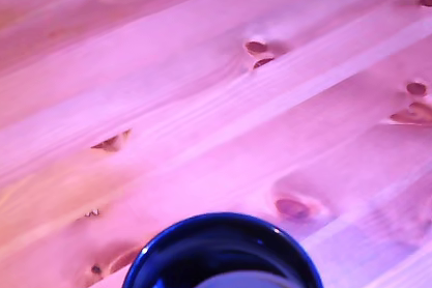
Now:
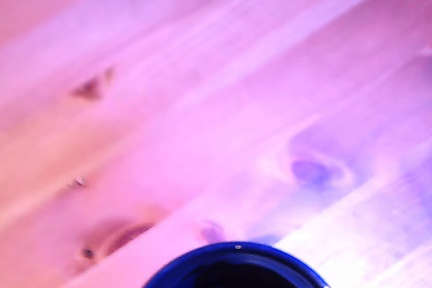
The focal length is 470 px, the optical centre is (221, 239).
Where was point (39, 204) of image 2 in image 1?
[58, 229]
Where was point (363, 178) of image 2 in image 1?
[337, 214]
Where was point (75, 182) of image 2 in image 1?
[91, 213]
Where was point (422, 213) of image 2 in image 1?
[390, 243]
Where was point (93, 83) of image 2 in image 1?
[113, 139]
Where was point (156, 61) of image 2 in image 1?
[164, 125]
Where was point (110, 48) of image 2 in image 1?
[127, 115]
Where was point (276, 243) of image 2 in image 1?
hidden
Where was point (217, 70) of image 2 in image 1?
[213, 132]
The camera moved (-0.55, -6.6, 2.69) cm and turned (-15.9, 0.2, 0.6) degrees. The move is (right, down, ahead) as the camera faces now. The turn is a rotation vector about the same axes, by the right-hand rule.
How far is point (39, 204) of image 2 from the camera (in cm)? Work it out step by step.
Same point in image 1: (58, 229)
Lens distortion: small
With the camera's turn undone = (58, 229) rotated by (15.9, -0.2, -0.6) degrees = (48, 96)
Shift in y = 96 - 204 = -108 px
Pixels from centre = 96 - 239 = -143 px
Depth = (focal length * move down - pixels from centre * move ahead) / shift = (470 * (-6.6) - (-143) * 2.69) / (-108) = (-3102 - (-384.67)) / (-108) = -2717.33 / (-108) = 25.2 cm
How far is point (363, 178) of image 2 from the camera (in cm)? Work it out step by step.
Same point in image 1: (337, 214)
Lens distortion: small
With the camera's turn undone = (337, 214) rotated by (15.9, -0.2, -0.6) degrees = (341, 76)
Shift in y = 76 - 178 = -102 px
Pixels from centre = 76 - 239 = -163 px
Depth = (focal length * move down - pixels from centre * move ahead) / shift = (470 * (-6.6) - (-163) * 2.69) / (-102) = (-3102 - (-438.47)) / (-102) = -2663.53 / (-102) = 26.1 cm
